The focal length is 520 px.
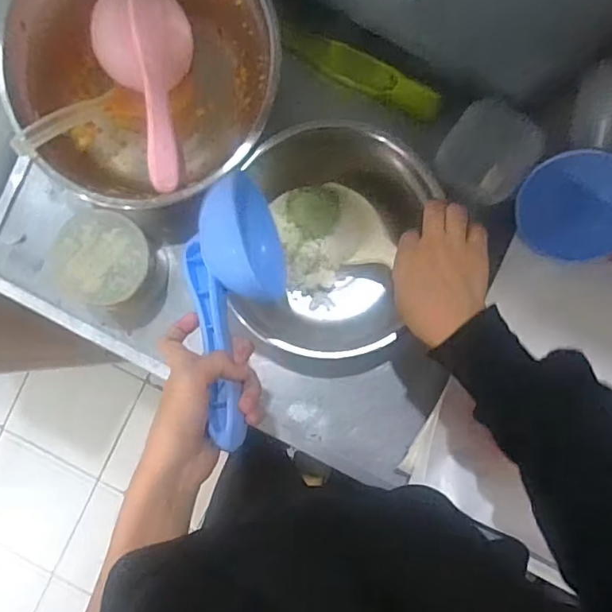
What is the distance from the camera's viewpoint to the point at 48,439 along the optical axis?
1414 mm

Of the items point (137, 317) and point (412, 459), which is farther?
point (137, 317)

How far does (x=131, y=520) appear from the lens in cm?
30.4

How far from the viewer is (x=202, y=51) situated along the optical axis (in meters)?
0.560

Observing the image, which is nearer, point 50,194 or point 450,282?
point 450,282

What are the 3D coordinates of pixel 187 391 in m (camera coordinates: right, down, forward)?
(-0.075, 0.055, 0.311)

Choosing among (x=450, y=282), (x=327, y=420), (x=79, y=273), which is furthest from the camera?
(x=327, y=420)

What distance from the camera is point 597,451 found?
13.93 inches

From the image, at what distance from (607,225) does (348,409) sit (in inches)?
11.18

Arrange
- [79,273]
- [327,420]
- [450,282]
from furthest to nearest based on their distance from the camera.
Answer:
[327,420], [79,273], [450,282]

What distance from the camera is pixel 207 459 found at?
0.326 meters

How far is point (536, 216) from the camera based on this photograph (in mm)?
504

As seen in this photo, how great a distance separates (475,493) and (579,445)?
0.557 ft

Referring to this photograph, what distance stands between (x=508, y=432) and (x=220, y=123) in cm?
41.2

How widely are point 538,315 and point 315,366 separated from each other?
0.238 metres

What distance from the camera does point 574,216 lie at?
48.9 centimetres

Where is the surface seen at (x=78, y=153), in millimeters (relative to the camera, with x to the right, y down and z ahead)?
(-242, -156, 557)

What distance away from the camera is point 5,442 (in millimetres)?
1351

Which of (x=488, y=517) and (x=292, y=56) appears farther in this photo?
(x=292, y=56)

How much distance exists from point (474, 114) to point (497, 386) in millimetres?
264

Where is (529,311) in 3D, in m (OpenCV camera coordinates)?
(0.231, 0.011, 0.559)

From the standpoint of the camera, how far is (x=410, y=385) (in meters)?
0.533

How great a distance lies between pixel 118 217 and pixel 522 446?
389mm
